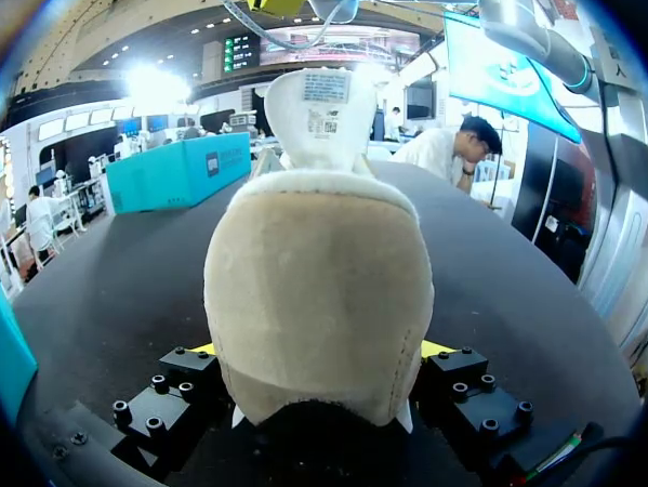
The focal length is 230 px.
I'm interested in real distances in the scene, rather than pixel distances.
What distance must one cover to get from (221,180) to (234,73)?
6.56m

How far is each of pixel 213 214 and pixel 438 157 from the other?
42.20 inches

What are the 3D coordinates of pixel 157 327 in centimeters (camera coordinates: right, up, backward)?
(-13.9, -6.8, -14.4)

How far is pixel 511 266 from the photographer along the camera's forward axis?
0.22m

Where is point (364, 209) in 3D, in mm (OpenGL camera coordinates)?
(9, 7, -49)

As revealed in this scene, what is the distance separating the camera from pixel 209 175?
0.46m

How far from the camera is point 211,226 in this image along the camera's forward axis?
12.69 inches

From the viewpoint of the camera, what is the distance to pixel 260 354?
0.05 m

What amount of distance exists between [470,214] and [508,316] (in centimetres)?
28.2

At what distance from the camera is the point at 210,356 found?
0.07m

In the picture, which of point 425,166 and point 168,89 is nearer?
point 425,166

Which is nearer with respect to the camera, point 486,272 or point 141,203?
point 486,272

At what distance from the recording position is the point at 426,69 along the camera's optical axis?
12.435ft

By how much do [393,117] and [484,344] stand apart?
5.39m

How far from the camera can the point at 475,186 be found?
65.91 inches

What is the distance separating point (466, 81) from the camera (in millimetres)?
897

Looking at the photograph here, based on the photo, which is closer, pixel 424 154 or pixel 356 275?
pixel 356 275
